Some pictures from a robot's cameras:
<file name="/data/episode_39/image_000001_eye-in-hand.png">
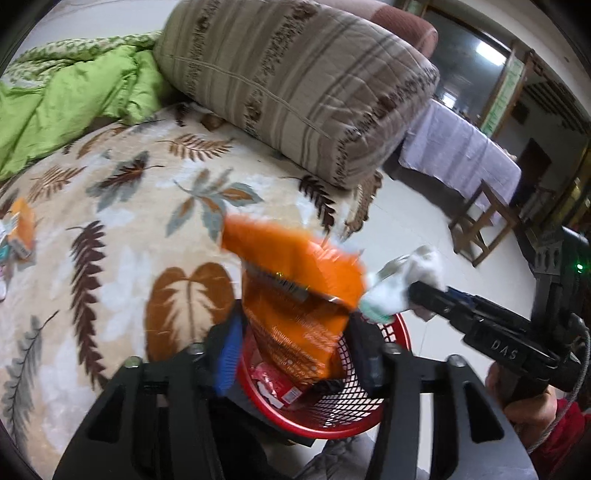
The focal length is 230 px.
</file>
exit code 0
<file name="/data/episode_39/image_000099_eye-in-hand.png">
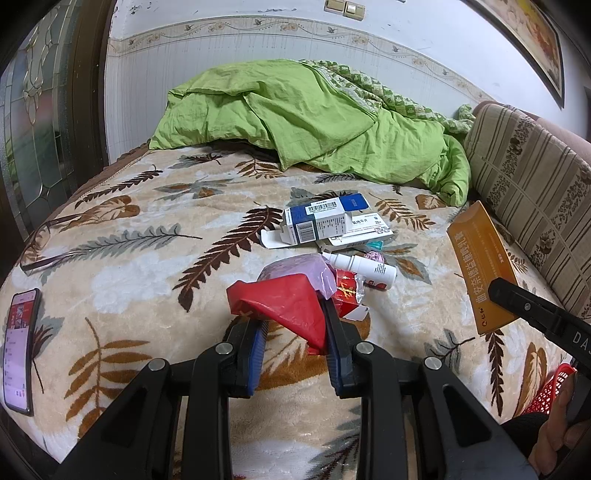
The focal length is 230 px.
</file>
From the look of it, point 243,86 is 48 centimetres from the camera.
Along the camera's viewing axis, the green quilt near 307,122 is 51 centimetres out.
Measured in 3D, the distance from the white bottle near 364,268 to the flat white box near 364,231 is 8 centimetres.
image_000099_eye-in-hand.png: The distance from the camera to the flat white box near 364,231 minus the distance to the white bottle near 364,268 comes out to 6 centimetres.
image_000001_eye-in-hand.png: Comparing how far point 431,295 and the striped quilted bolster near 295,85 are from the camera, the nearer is point 431,295.
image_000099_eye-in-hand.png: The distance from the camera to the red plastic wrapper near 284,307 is 9 centimetres.
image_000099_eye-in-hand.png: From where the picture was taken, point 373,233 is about 32 centimetres away.
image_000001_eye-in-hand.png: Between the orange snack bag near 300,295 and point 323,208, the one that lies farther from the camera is point 323,208.
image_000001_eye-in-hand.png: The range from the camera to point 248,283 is 9 centimetres.
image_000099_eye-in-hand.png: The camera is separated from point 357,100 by 56 centimetres.
